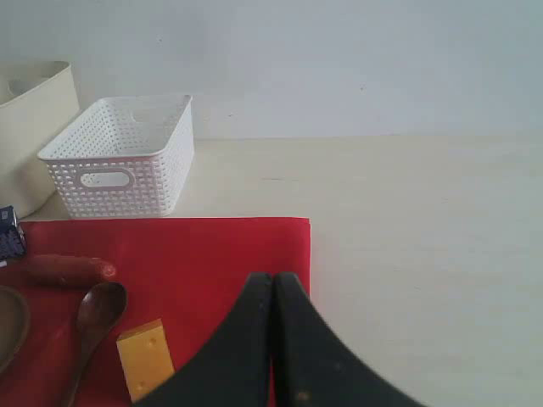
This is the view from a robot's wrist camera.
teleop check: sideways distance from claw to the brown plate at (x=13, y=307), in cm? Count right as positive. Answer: -22.6
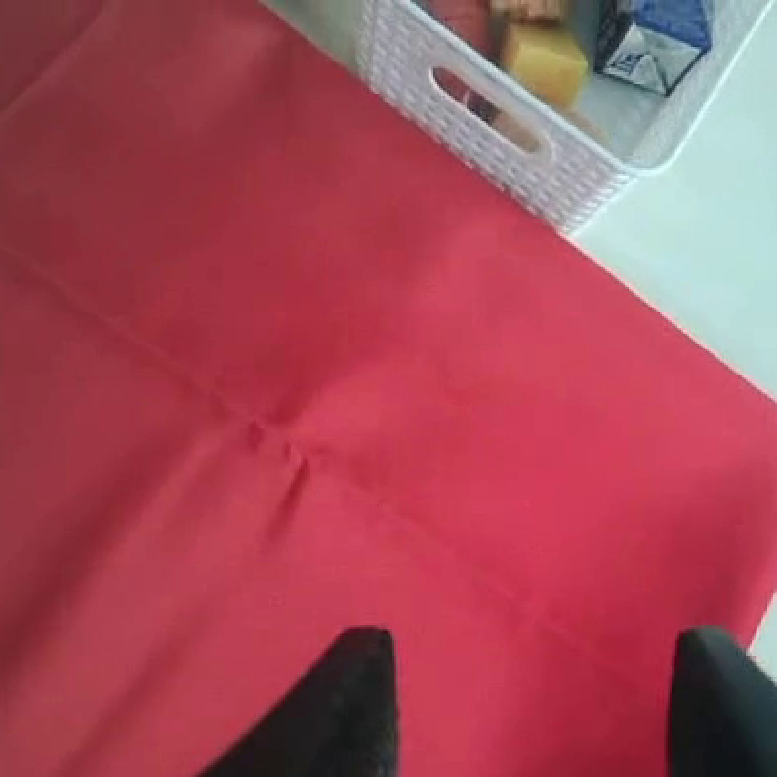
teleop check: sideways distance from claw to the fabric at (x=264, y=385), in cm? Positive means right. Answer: -10.8
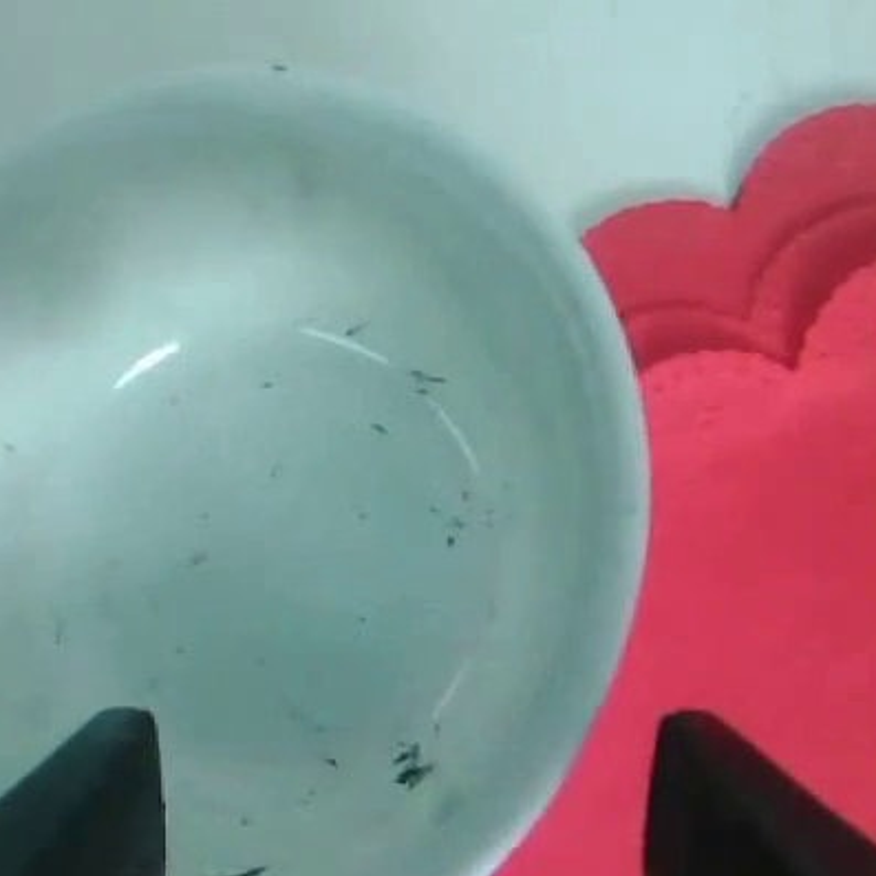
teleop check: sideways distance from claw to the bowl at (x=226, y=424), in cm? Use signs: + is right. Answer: -3.2
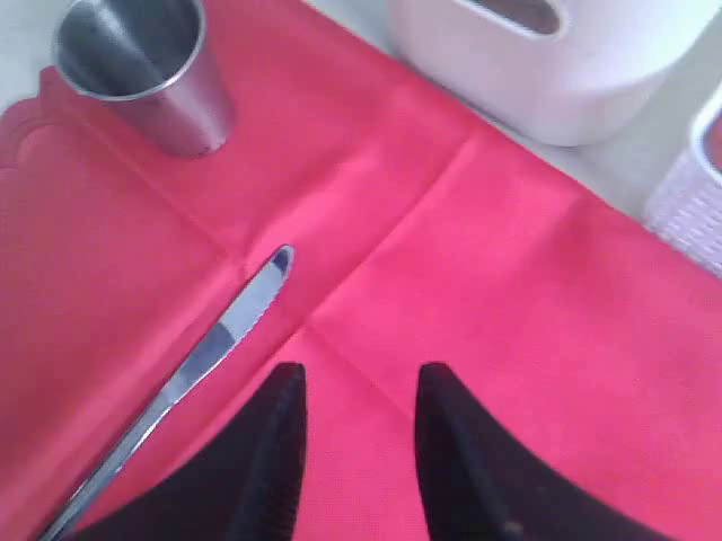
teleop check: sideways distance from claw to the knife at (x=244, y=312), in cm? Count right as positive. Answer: -6.2
